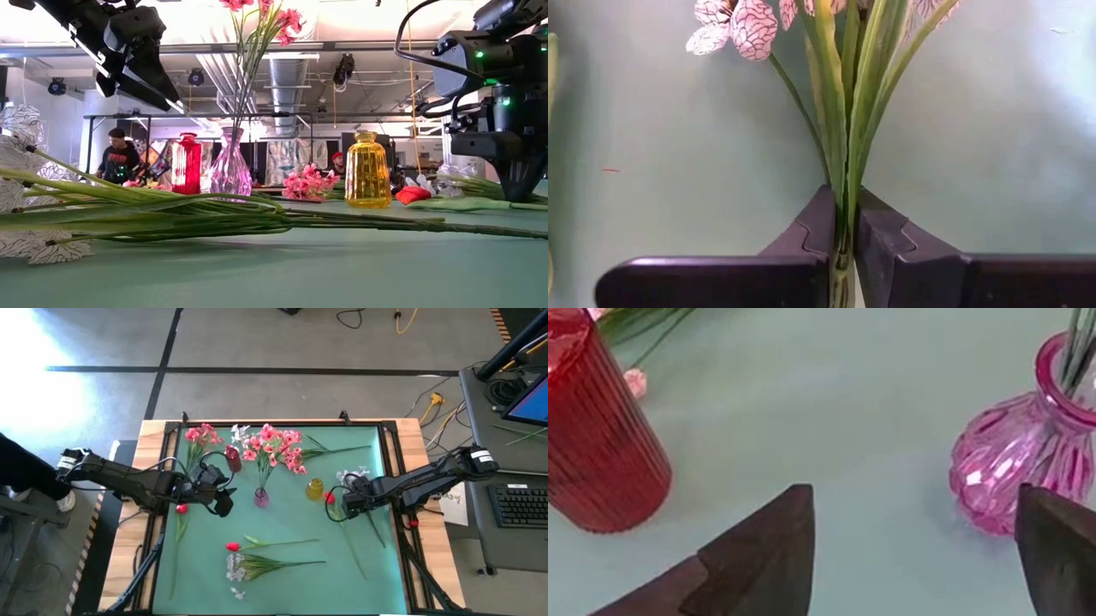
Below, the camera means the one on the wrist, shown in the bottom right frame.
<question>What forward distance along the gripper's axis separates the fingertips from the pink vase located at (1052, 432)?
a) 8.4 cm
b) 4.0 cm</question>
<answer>a</answer>
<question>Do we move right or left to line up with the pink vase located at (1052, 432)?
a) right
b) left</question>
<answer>a</answer>
